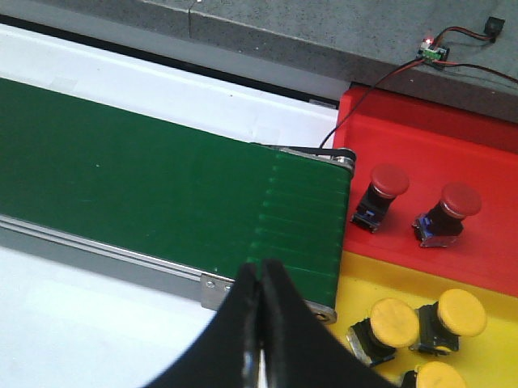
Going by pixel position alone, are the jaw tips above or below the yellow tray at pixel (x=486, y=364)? Above
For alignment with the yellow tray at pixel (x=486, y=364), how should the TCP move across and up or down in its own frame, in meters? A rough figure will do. Right by 0.21 m / down by 0.21 m
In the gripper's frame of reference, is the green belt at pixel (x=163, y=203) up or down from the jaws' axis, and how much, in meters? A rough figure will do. Down by 0.07 m
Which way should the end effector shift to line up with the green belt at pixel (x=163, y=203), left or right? Left
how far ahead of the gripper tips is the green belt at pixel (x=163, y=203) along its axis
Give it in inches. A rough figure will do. About 9 in
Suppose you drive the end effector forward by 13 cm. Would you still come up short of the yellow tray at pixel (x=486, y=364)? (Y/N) Y
